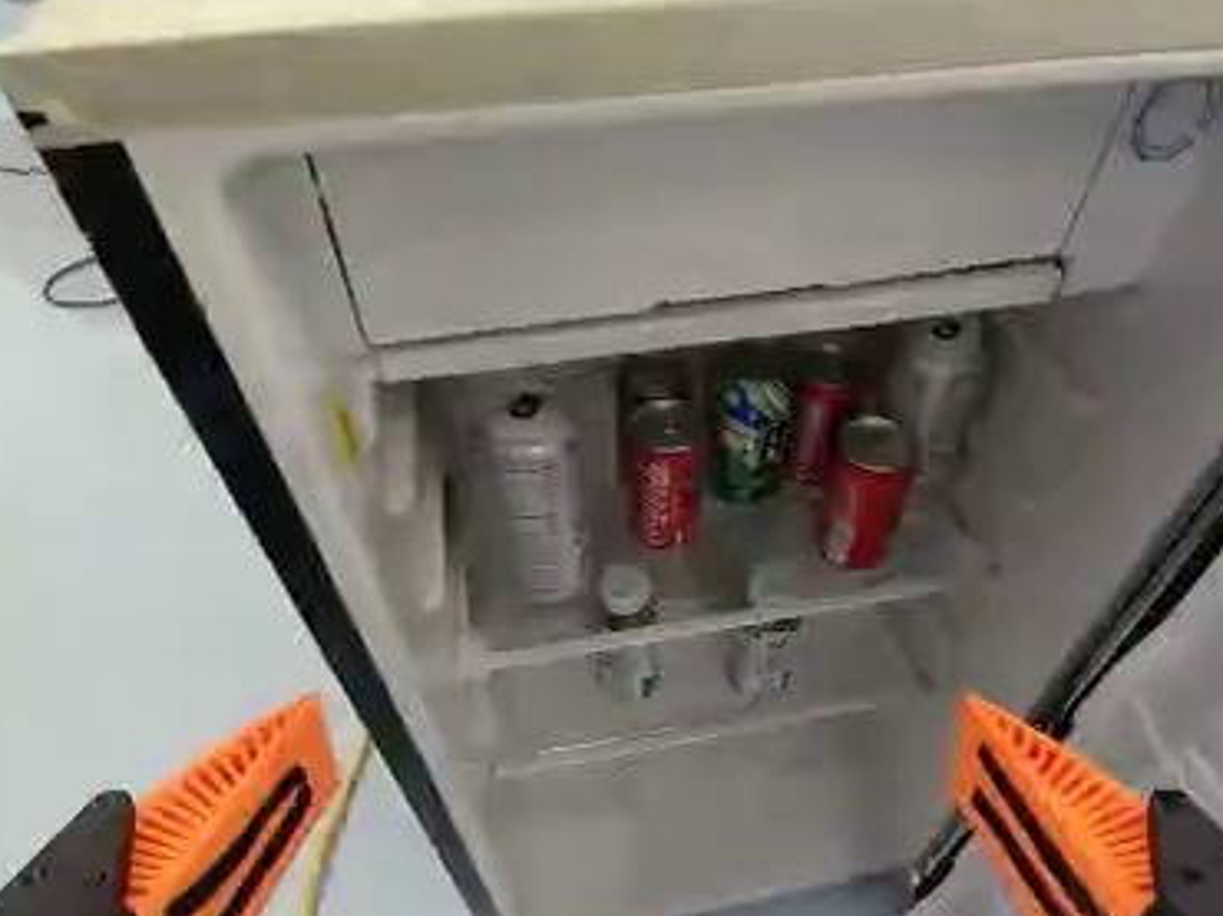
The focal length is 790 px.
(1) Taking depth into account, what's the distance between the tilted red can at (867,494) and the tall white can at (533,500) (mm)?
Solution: About 220 mm.
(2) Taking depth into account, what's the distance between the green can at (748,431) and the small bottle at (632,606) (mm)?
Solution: About 159 mm.
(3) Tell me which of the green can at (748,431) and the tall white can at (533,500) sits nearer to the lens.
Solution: The tall white can.
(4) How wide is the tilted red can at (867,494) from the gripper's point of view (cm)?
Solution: About 5.2 cm.
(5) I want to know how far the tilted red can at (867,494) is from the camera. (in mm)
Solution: About 524 mm.
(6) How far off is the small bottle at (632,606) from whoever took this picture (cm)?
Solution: About 60.5 cm.
